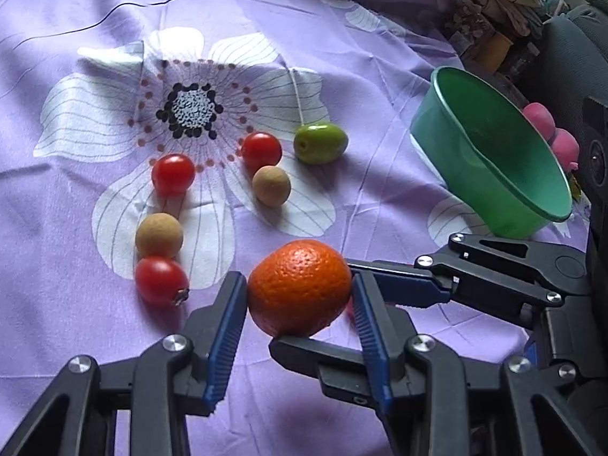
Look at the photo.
Question: With view-space z negative in front of the camera, would the green fruit located at (320, 144) or the orange located at (299, 287) have a z of greater magnitude? Answer the orange located at (299, 287) or the green fruit located at (320, 144).
Answer: the green fruit

Question: For someone standing behind the camera and looking the same way, is the cloth located at (103, 52) to their left or right?
Answer: left

Question: Sweeping a sheet leftward across the whole view, which ends up covered last: the orange located at (299, 287) or the pink plush toy located at (564, 147)?
Answer: the orange

Question: Ignoring the half of the frame that the part of the cloth located at (103, 52) is missing from, which half remains to look at, left or right?
Answer: left

Question: Rotate the picture 90 degrees clockwise: which edge, bottom or top, is the green bowl located at (490, 166) now closer to?
Answer: bottom

